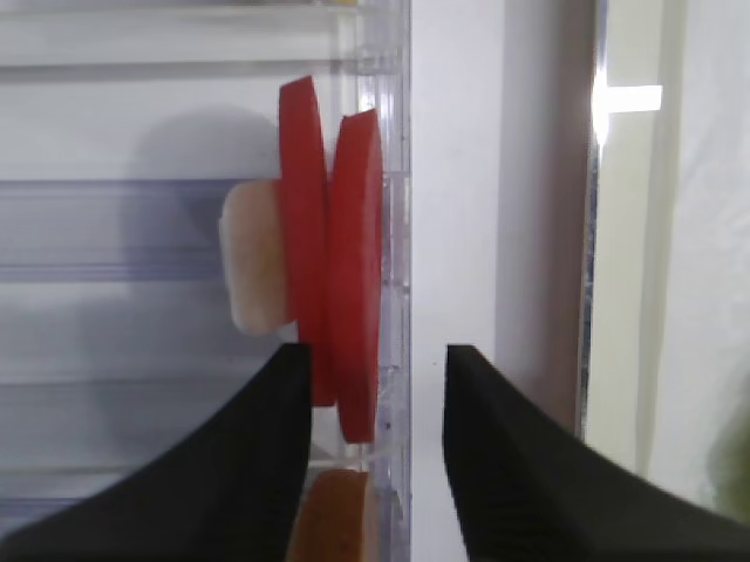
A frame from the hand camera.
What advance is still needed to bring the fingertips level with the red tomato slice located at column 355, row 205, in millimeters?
6 millimeters
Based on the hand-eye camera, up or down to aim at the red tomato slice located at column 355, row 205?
Up
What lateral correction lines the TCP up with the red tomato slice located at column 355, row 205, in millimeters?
Left by 5 millimeters
